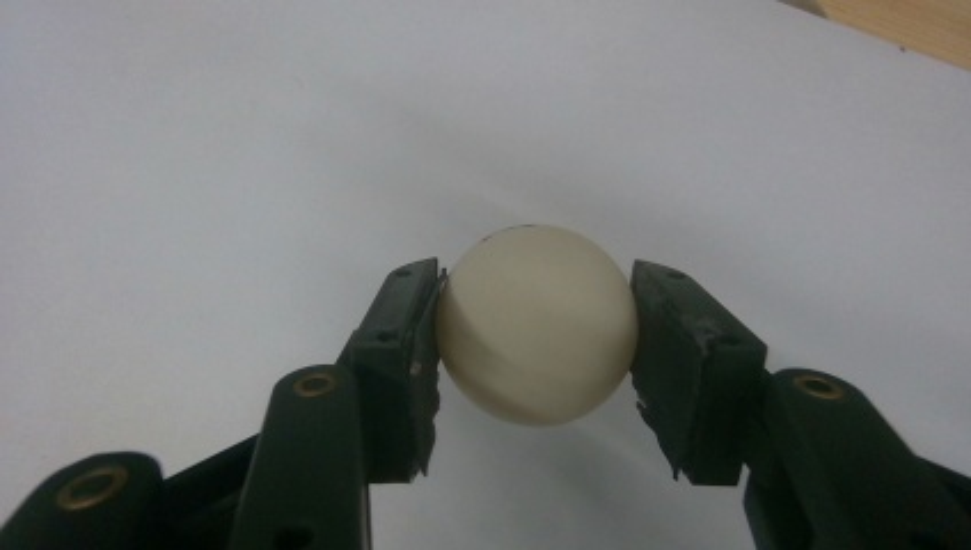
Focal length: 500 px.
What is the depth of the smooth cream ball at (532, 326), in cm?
9.1
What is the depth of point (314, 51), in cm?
21.5
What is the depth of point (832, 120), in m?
0.197
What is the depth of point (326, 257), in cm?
18.1
